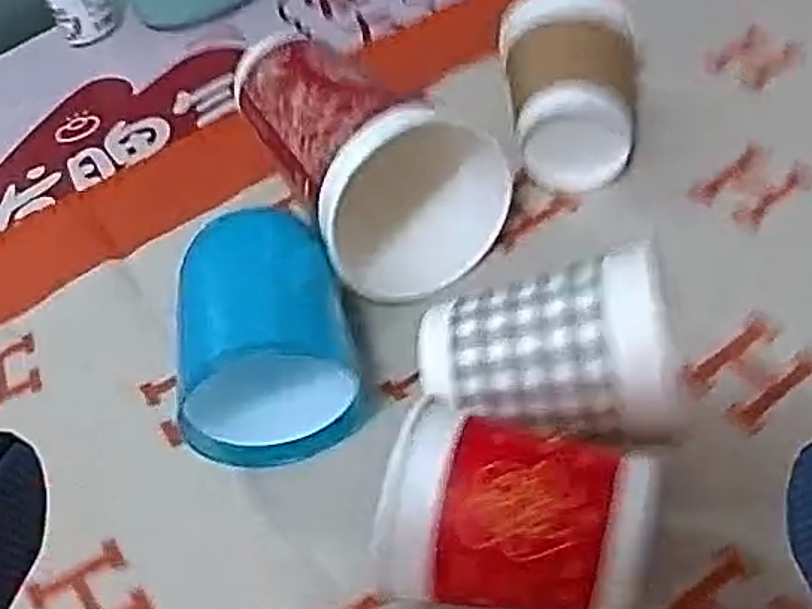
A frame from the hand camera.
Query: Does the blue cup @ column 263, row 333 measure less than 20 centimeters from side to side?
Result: yes
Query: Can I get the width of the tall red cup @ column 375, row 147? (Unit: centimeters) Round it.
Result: around 7 centimeters
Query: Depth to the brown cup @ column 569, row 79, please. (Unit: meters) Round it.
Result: around 0.44 meters
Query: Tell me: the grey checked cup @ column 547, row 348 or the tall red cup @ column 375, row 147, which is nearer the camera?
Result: the grey checked cup
